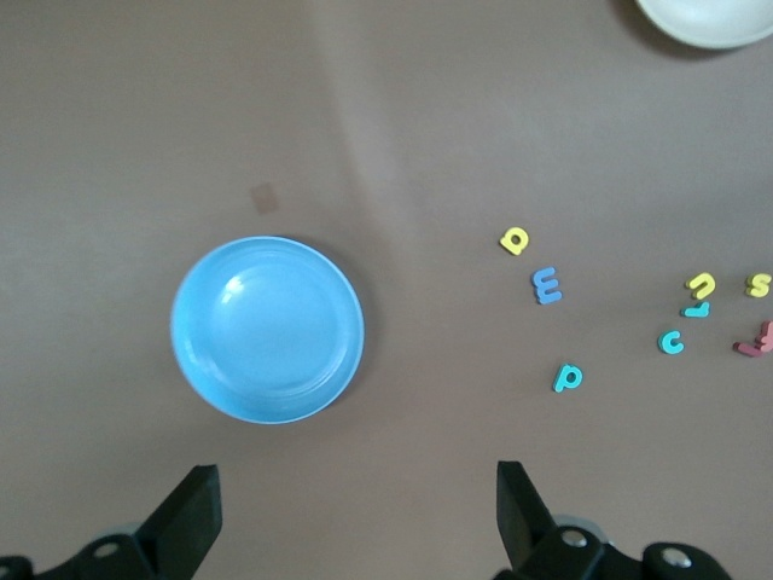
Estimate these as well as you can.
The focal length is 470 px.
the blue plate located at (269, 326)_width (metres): 0.199
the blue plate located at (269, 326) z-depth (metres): 0.502
